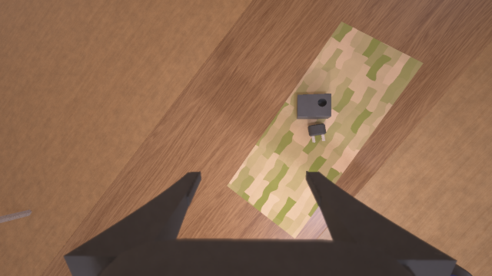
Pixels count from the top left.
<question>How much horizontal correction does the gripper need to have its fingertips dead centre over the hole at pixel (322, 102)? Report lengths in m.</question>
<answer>Approximately 0.16 metres.</answer>
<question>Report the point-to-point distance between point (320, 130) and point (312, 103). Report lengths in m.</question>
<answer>Approximately 0.06 metres.</answer>
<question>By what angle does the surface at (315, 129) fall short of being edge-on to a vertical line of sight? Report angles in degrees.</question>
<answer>Approximately 88°.</answer>
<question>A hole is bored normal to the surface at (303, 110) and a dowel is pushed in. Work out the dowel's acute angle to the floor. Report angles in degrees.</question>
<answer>Approximately 90°.</answer>
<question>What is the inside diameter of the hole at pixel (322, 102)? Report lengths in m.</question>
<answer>Approximately 0.02 metres.</answer>
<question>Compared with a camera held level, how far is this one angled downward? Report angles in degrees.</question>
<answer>Approximately 79°.</answer>
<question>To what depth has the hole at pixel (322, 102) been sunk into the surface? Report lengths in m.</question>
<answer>Approximately 0.03 metres.</answer>
